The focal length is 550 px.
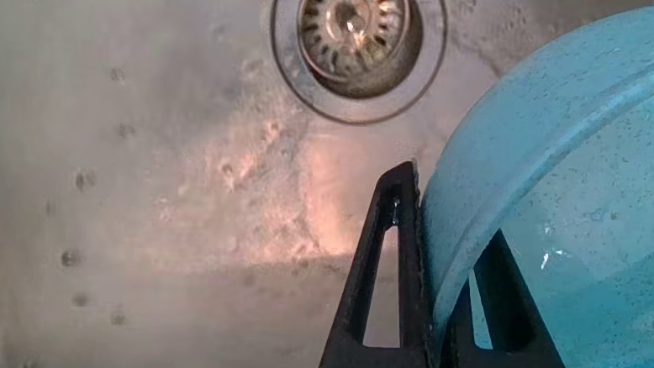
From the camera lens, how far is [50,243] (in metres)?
0.326

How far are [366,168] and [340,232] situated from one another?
0.154 ft

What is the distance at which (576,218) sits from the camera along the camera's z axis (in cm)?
16.5

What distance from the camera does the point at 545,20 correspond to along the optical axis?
377 mm

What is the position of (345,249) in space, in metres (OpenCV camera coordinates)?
(0.013, 0.046, 0.381)

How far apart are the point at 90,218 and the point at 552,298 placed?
264mm

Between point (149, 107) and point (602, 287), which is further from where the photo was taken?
point (149, 107)

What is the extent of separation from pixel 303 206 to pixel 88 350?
0.525ft

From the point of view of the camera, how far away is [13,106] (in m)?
0.302

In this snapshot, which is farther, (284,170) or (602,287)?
(284,170)

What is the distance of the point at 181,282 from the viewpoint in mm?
353

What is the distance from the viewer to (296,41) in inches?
13.41

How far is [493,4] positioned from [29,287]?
0.339 m

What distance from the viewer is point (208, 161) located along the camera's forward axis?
0.342 m

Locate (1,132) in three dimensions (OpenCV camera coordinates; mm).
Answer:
(-172, -27, 304)

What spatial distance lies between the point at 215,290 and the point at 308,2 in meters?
0.190

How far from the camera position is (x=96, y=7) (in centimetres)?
30.2

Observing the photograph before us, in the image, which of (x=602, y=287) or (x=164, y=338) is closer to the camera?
(x=602, y=287)

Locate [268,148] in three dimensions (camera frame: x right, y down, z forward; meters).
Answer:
(-0.036, -0.022, 0.351)

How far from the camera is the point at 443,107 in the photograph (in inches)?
14.79

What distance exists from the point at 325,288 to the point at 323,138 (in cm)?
10.6
